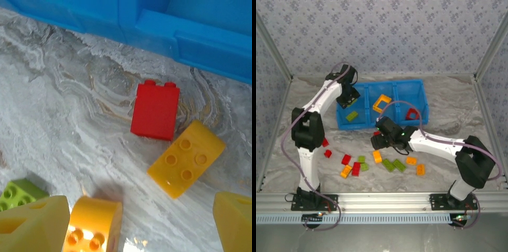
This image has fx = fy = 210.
What distance separates the red brick at 155,110 from the camera?
[A] 0.23 m [B] 0.15 m [C] 0.10 m
[B]
Would you say the orange square brick at 186,157 or the surface at 97,93 is farther from the camera?
[A] the surface at 97,93 [B] the orange square brick at 186,157
[A]
If you measured straight from the surface at 21,110 to the orange square brick at 186,157 with a ruler, what would you get?
[A] 0.17 m [B] 0.31 m
[A]
Determine whether the surface at 21,110 is located at a distance greater than 0.1 m from the camera.
[A] No [B] Yes
[B]
what is distance between the red brick at 155,110 and the surface at 12,31
[A] 0.11 m [B] 0.06 m [C] 0.19 m
[C]
